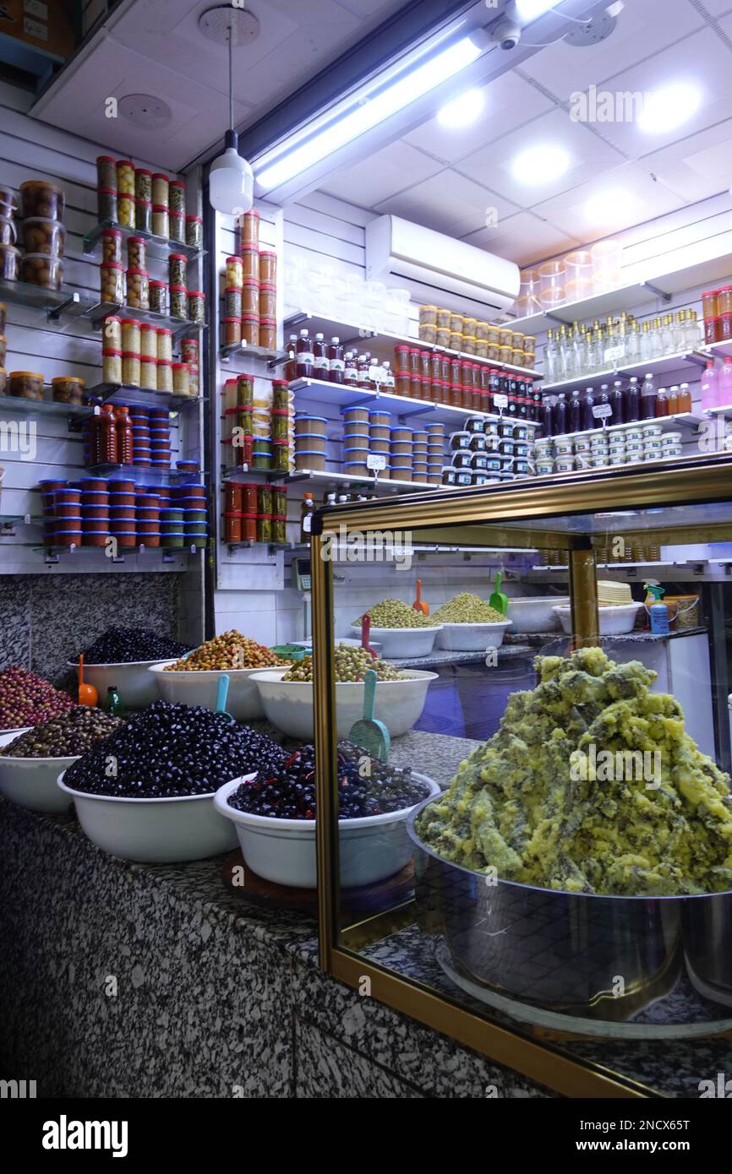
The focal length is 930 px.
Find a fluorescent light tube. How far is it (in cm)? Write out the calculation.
Pixel: (373, 111)
Endpoints: (259, 184), (478, 44)
Size in the image = sqrt((478 - 259)**2 + (184 - 44)**2) = 260 px
Actual size ~ 80.9 cm
Distance = focal length * actual size / size in the image = 930 * 80.9 / 260 = 289.4 cm
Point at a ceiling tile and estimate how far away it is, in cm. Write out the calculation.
Pixel: (536, 136)
Endpoints: (461, 171), (611, 147)
Size in the image = sqrt((611 - 461)**2 + (171 - 147)**2) = 152 px
Actual size ~ 61.5 cm
Distance = focal length * actual size / size in the image = 930 * 61.5 / 152 = 376.3 cm
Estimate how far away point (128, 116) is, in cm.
305.9
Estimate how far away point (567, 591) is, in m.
0.96
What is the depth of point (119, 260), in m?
3.03
